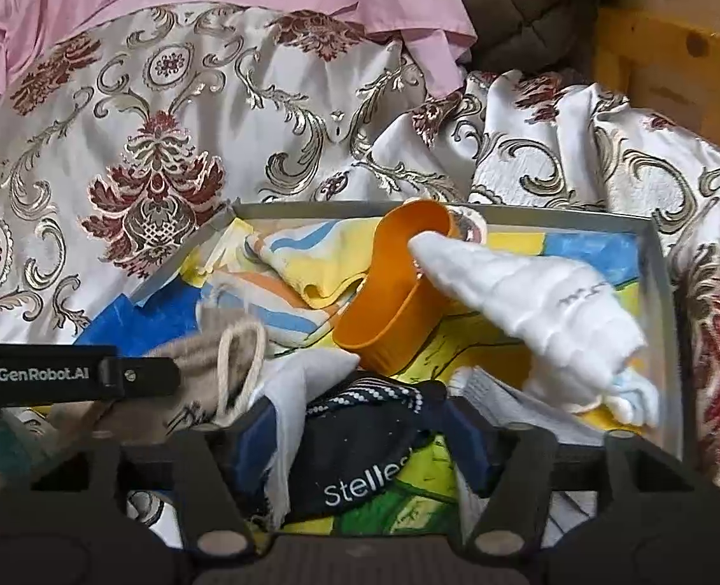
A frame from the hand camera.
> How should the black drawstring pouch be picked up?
Grasp the gathered fabric near its drawstring and lift it gently.
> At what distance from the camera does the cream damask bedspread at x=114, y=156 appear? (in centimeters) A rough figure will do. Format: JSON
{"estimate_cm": 44}
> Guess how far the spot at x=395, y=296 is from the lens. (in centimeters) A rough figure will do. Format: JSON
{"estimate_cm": 25}
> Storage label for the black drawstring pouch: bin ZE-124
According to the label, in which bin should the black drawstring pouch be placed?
Bin ZE-124
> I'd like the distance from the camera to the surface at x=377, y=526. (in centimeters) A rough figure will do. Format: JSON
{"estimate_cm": 19}
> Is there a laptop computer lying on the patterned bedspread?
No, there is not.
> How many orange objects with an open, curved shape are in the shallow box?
There is one such orange object in the box.
